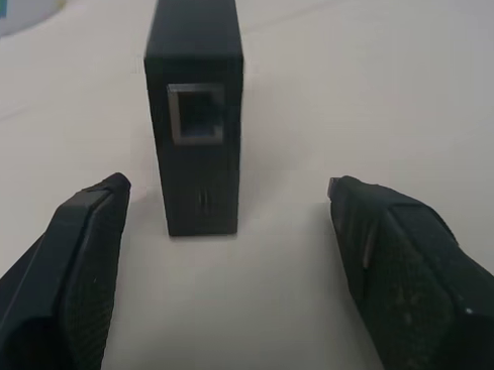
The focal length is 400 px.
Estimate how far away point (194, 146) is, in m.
0.085
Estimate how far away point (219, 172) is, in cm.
9.0
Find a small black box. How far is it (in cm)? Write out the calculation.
Position in the image: (193, 63)
Edges: (149, 106), (240, 105)
Size in pixels = √((240 − 149)² + (106 − 105)²) = 91 px
Real size ≈ 1.8 cm
Distance = focal length × real size ÷ size in pixels = 400 × 1.8 ÷ 91 = 7.9 cm
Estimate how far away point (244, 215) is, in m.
0.112
